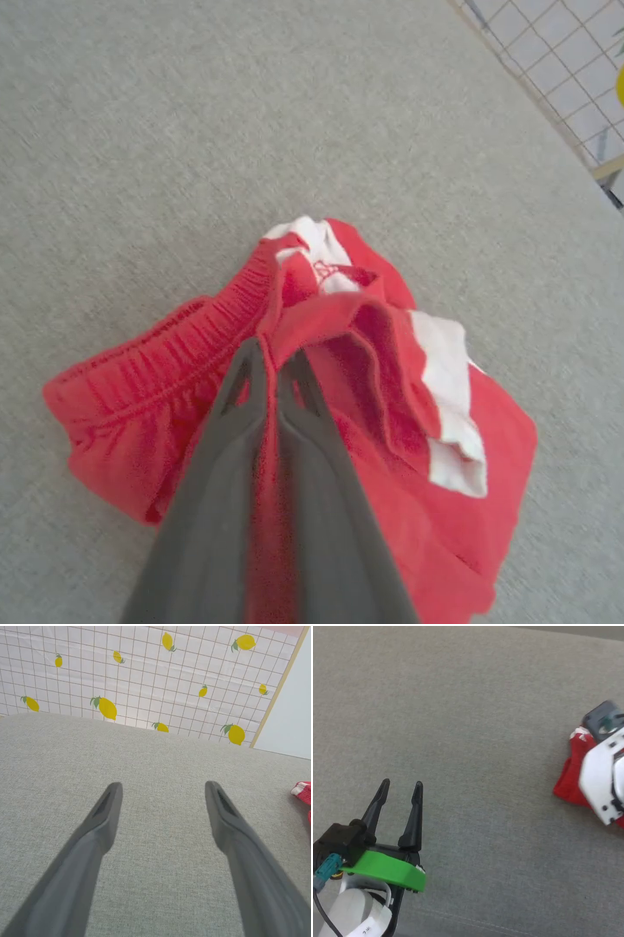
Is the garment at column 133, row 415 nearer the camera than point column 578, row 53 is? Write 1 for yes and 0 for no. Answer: 1
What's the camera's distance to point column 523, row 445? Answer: 154 millimetres.
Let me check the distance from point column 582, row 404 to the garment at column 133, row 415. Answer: 224 millimetres.
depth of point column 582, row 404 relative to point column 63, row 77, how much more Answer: 79 millimetres.
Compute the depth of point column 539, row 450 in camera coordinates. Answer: 220 millimetres.
